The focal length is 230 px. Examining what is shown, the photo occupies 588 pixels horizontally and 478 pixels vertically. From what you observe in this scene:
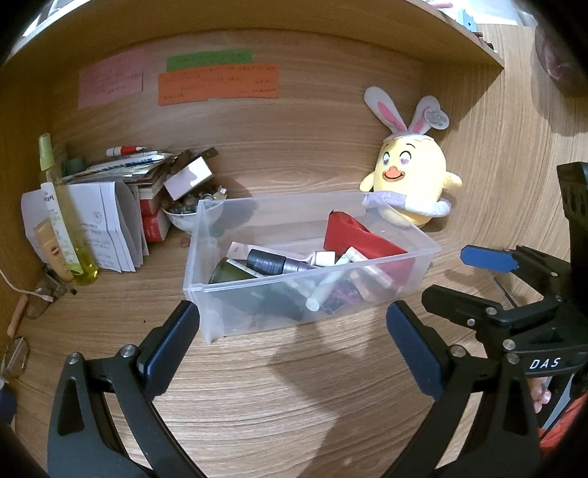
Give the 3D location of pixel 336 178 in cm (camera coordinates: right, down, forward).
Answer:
(8.7, -12.5, 45.4)

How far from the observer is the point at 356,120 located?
394 mm

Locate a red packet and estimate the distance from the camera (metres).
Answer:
(353, 236), 0.281 metres

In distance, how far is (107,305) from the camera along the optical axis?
0.207 meters

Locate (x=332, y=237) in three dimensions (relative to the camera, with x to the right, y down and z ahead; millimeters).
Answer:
(52, -2, 305)

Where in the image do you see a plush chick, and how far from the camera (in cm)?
(414, 176), 33.2 cm

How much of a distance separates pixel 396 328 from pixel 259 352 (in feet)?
0.460

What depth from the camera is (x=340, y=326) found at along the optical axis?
22.3cm

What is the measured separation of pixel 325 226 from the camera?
35.6 cm

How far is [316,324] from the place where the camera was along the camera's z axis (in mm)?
224

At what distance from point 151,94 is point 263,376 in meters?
0.435

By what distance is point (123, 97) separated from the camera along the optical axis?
0.831 feet

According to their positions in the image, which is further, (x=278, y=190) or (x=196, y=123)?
(x=278, y=190)

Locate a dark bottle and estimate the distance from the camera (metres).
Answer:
(266, 262), 0.262 metres

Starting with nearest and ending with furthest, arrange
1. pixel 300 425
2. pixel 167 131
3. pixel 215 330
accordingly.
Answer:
pixel 300 425 → pixel 215 330 → pixel 167 131

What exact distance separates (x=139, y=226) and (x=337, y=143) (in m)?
0.379

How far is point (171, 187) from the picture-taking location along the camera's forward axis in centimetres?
30.1

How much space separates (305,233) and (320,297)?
160 millimetres

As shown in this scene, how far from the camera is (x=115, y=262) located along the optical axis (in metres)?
0.247

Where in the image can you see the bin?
(204, 265)

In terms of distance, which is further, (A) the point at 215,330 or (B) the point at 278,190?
(B) the point at 278,190
